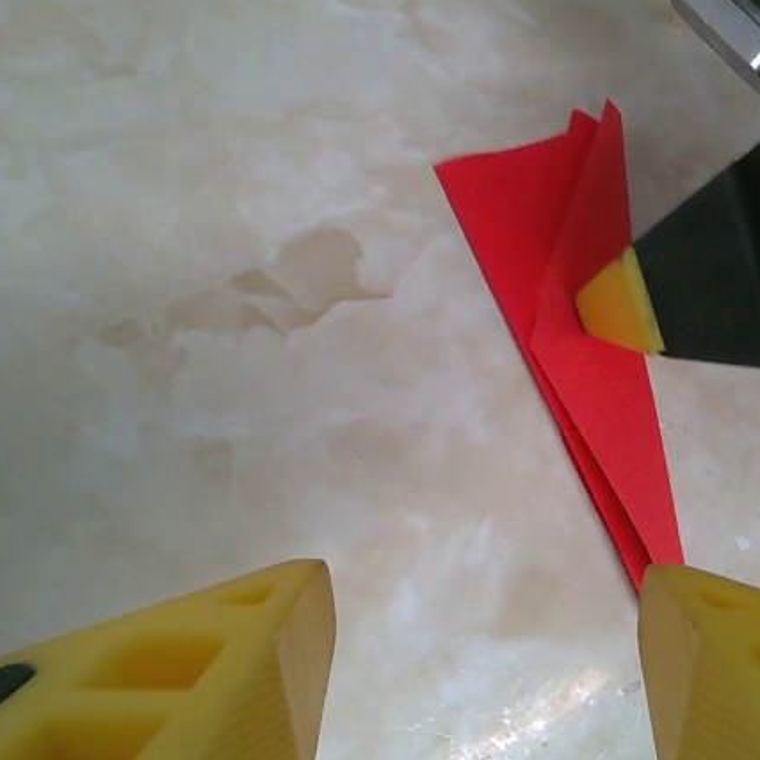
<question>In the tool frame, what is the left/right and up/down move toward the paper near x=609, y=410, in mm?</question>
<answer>42 right, 53 down</answer>
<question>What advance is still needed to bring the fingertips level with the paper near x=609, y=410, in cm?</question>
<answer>13.5</answer>
